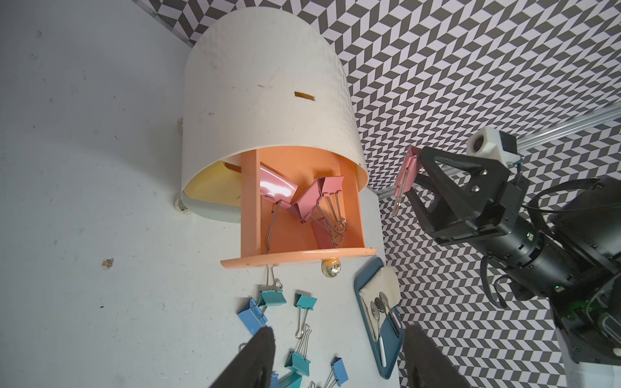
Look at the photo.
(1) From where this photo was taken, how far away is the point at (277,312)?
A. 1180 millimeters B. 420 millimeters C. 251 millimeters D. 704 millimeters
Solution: B
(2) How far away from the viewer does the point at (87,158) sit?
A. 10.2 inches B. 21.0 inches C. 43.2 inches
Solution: A
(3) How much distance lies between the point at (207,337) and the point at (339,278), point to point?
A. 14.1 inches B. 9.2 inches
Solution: A
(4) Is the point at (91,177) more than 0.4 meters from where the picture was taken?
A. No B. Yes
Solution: A
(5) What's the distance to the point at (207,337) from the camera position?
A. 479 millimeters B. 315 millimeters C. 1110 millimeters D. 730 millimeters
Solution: B
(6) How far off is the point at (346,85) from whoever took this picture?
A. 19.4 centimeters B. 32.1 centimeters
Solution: B
